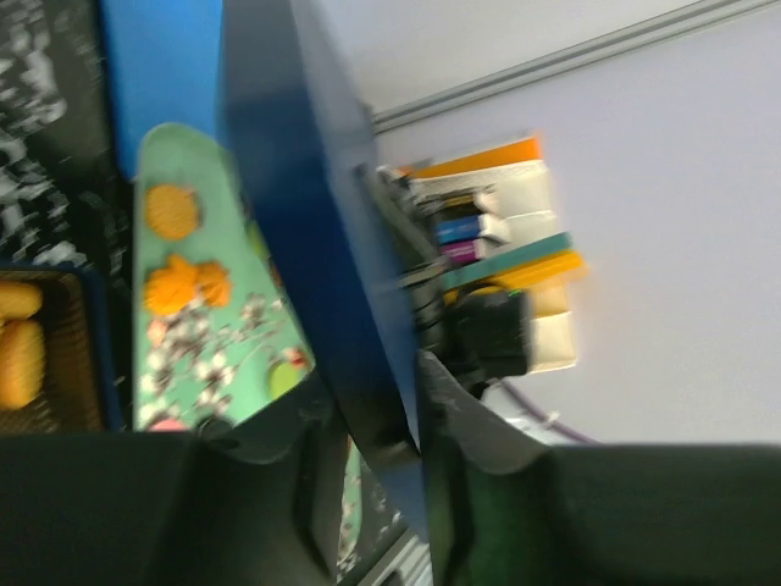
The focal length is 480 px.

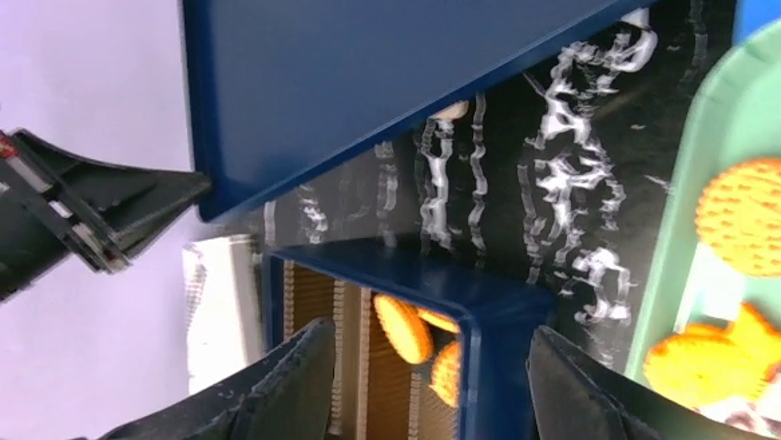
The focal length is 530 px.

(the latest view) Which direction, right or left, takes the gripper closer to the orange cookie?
Right.
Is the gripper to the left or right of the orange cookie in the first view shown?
Right.
